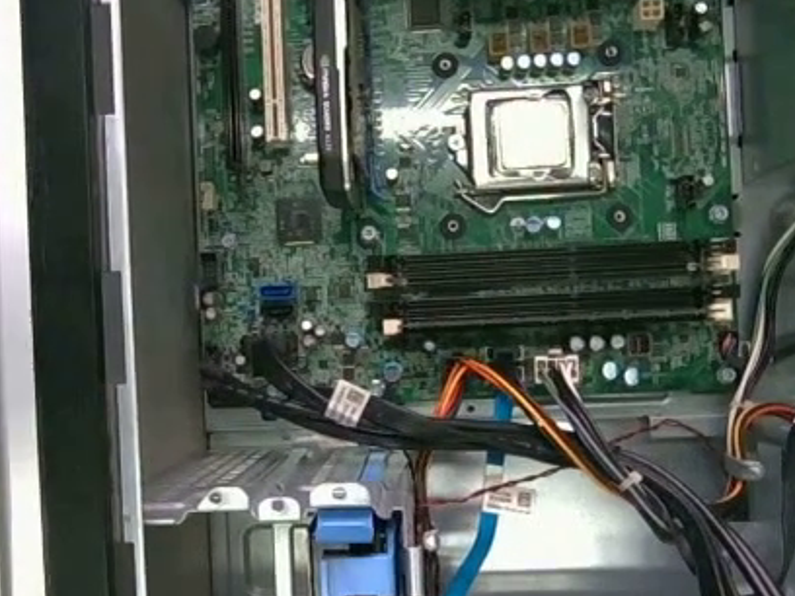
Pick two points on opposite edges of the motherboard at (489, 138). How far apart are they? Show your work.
True size: about 24.4 cm
Opposite edges: (195, 147), (725, 132)
Apparent size = sqrt((725 - 195)^2 + (147 - 132)^2) = 530 px
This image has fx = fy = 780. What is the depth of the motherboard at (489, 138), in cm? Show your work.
Distance = focal length * true size / apparent size = 780 * 24.4 / 530 = 35.9 cm
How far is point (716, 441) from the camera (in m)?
0.352
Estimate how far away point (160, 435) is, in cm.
30.5
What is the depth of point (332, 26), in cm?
29.3
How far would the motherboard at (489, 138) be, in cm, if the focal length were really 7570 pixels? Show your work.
Distance = focal length * true size / apparent size = 7570 * 24.4 / 530 = 348.5 cm
